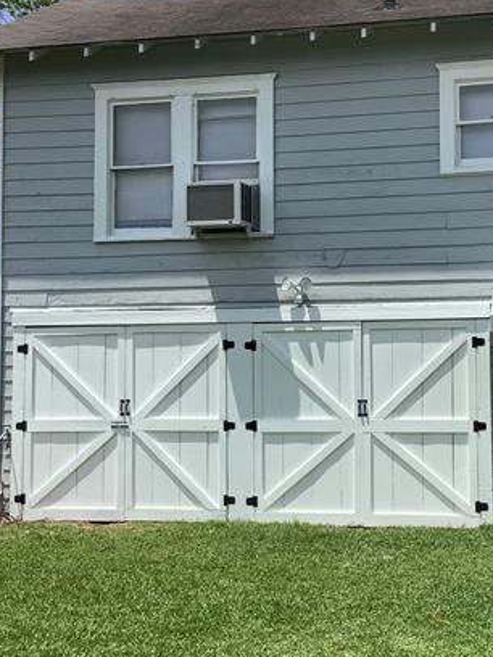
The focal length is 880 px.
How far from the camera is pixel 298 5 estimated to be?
31.8 ft

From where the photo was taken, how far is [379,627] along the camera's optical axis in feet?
17.6

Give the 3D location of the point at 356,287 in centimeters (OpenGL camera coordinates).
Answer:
(112, 42, -886)

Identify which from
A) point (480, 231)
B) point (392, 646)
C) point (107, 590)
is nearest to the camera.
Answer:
point (392, 646)

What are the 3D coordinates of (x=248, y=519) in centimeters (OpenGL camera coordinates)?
(3, -193, -906)

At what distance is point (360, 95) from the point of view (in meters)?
8.93

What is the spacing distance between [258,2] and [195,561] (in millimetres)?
6372

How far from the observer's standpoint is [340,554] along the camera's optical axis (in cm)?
739

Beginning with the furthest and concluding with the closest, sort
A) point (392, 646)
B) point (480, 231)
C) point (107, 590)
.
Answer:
point (480, 231) > point (107, 590) > point (392, 646)

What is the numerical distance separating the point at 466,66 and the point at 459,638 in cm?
573

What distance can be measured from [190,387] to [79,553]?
213cm

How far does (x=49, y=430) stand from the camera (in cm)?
967

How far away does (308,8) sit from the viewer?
9508 millimetres

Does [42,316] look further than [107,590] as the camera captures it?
Yes

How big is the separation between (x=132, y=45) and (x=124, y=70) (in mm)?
301

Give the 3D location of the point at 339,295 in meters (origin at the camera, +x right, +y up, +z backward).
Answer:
(0.94, 0.34, -8.90)

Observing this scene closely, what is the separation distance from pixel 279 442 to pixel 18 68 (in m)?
5.00

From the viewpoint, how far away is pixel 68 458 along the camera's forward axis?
9.63 metres

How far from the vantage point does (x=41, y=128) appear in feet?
32.2

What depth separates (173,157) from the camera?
31.2ft

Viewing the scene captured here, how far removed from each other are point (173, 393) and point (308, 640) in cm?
447
